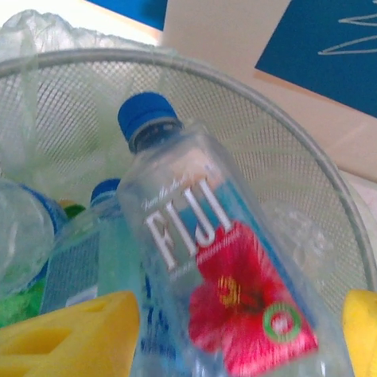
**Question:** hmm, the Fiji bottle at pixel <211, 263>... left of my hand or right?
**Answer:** left

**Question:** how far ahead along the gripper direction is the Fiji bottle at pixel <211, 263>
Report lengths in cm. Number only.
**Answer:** 2.5

